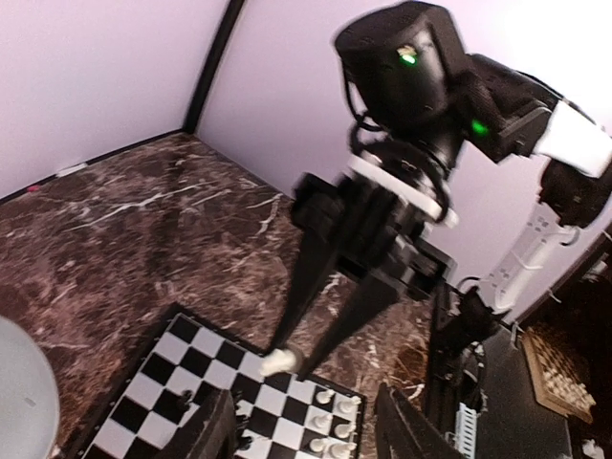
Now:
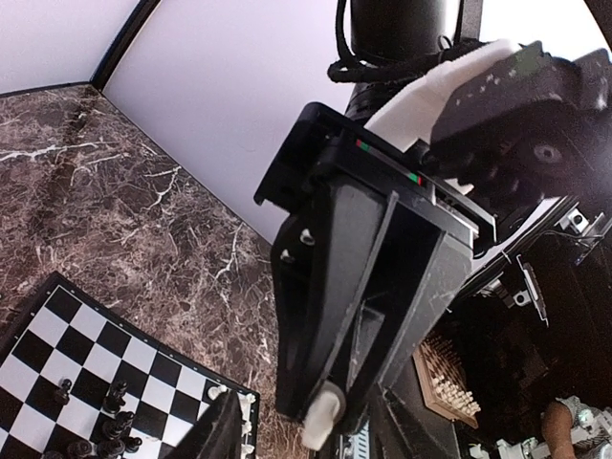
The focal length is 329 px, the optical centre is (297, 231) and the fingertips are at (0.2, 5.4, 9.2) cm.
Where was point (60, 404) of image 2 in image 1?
[182, 411]
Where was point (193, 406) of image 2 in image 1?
[302, 410]
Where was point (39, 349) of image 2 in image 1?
[163, 367]
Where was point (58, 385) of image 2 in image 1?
[180, 395]
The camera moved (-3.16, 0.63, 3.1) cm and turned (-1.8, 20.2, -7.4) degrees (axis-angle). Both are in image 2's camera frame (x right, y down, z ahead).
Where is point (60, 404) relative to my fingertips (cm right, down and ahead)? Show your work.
In image 1: (182, 411)
Lens distortion: too large to triangulate
Depth ≈ 20.0 cm
Right of the camera ≈ -20.1 cm
Down from the camera ≈ 14.7 cm
From the fingertips = (right, down, depth) - fingertips = (-20.1, 14.7, 20.0) - (0.2, 5.4, 9.2) = (-20.3, 9.3, 10.8) cm
Between the fingers? no
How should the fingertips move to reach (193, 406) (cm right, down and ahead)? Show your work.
In image 1: (302, 410)
Lens distortion: too large to triangulate
Depth ≈ 30.0 cm
Right of the camera ≈ -10.9 cm
Down from the camera ≈ 18.5 cm
From the fingertips = (right, down, depth) - fingertips = (-10.9, 18.5, 30.0) - (0.2, 5.4, 9.2) = (-11.1, 13.1, 20.8) cm
Between the fingers? no
